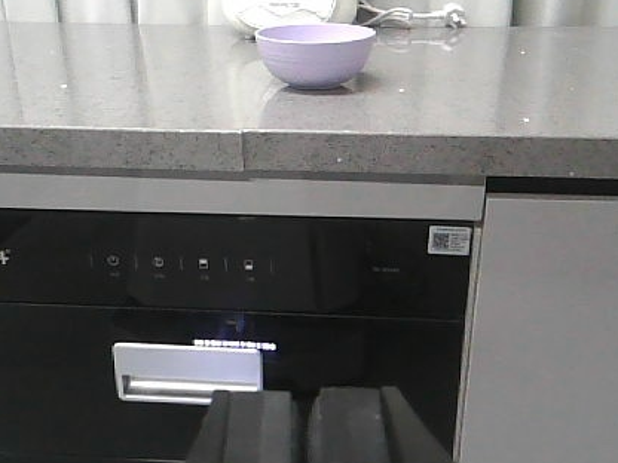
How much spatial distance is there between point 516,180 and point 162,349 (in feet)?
1.35

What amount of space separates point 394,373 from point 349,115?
0.28 m

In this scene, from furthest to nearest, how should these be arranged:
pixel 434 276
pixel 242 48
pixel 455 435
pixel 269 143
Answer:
pixel 242 48 > pixel 455 435 > pixel 434 276 > pixel 269 143

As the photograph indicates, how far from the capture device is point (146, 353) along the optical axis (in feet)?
2.67

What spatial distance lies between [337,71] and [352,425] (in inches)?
28.69

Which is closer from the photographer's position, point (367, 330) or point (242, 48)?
point (367, 330)

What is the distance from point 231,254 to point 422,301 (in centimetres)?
20.2

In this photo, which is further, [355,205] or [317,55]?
[317,55]

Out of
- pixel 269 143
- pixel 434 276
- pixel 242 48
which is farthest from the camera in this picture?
pixel 242 48

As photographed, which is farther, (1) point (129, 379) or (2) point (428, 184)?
(1) point (129, 379)

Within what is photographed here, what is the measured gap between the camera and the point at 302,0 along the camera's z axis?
1.08m

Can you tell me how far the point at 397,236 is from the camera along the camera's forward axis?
2.396 feet

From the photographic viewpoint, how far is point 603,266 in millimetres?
709

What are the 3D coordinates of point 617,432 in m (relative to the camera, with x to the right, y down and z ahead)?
(0.324, 0.212, 0.779)

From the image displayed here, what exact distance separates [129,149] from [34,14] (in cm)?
75.7

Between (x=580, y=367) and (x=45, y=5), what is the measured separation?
107.2cm

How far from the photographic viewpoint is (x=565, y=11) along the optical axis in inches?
48.98

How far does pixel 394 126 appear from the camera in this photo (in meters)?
0.69

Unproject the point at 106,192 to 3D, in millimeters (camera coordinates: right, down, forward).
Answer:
(-202, -39, 738)

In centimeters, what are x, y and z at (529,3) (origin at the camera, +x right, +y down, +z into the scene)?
(36.8, -38.1, 125.1)

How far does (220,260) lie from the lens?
76.0 cm

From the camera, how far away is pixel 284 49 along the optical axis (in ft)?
2.58

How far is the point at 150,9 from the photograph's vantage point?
1.29 m
